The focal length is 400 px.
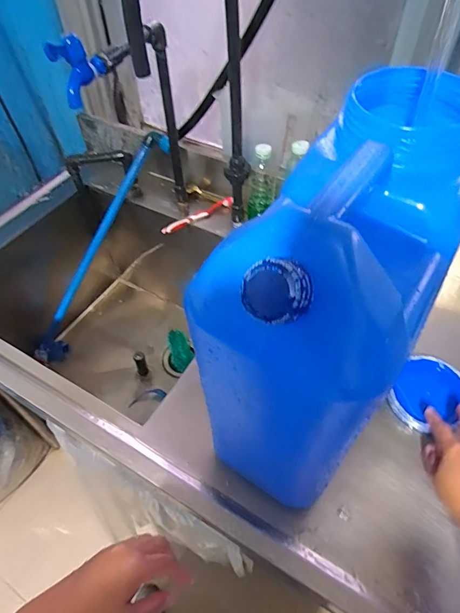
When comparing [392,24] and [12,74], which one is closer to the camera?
[392,24]

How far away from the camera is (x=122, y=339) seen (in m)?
1.184

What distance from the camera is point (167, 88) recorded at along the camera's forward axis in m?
0.723

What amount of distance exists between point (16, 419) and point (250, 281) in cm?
104.2

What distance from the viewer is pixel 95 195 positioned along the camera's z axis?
101.3cm

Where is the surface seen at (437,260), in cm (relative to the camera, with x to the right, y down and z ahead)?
(17.5, -3.9, 33.4)

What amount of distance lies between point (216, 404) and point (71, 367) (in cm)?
78.7

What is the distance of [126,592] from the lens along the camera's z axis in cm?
37.0

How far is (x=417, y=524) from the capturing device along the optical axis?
0.553 meters

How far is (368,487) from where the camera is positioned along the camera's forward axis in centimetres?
58.9

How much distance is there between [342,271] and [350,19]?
0.677m

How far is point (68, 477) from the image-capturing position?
1.422 m

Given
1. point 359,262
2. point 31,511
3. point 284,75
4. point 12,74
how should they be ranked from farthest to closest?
point 31,511
point 12,74
point 284,75
point 359,262

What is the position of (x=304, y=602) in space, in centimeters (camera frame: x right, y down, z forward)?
(23.3, 92.2, 123.2)

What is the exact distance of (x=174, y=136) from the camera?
0.812m

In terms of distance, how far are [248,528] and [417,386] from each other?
333 mm

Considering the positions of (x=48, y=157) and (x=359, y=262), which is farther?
(x=48, y=157)

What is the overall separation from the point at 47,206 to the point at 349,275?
934 mm

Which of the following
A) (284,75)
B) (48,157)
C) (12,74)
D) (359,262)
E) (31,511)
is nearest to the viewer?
(359,262)

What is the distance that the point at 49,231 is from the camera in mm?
993

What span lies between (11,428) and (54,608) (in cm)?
81.2

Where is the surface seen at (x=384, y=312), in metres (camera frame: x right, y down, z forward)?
(0.095, 0.003, 0.244)
